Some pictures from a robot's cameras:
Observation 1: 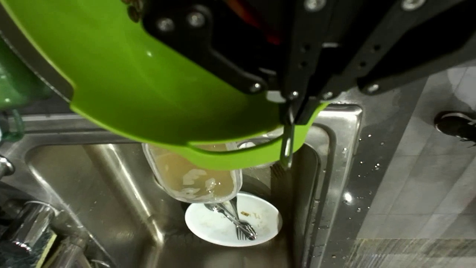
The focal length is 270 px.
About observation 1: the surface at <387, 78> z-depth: 10.5 cm
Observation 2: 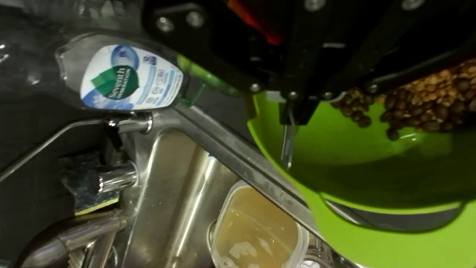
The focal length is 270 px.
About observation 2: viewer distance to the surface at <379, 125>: 23.9 cm
